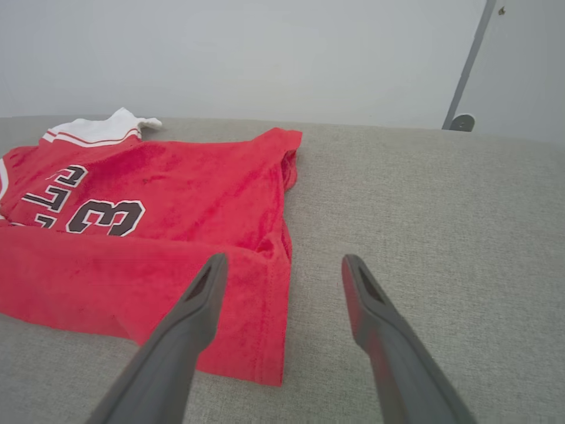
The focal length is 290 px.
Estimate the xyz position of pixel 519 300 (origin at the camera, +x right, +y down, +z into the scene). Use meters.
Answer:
(0.179, 0.067, 0.217)

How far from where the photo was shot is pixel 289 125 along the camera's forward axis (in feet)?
1.34

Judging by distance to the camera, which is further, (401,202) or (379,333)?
(401,202)

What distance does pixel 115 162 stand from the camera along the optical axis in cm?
30.6

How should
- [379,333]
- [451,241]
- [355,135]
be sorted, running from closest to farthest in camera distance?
[379,333]
[451,241]
[355,135]

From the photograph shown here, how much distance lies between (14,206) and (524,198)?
0.52 meters

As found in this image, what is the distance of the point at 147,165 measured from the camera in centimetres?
31.3

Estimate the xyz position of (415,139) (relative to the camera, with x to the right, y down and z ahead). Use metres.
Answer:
(0.168, -0.091, 0.366)

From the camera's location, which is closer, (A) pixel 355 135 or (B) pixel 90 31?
(A) pixel 355 135

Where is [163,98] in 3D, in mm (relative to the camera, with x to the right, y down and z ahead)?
(-253, -242, 619)

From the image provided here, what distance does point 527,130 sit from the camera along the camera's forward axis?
59.7cm

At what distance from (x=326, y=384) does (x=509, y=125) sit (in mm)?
672

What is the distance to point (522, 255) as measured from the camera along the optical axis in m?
0.24

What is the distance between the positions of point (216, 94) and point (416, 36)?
1.222ft

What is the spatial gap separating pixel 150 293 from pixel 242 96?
18.35 inches

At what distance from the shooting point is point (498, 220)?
0.27 m

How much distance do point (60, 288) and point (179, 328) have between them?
0.21 m

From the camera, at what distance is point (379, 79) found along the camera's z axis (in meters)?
0.51

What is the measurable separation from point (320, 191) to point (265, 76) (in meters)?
0.35

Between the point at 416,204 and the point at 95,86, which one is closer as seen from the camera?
the point at 416,204

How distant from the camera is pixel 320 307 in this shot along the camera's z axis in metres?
0.22

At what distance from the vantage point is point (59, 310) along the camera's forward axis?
0.22 m

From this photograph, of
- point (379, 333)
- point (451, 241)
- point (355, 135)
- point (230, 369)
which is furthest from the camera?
point (355, 135)
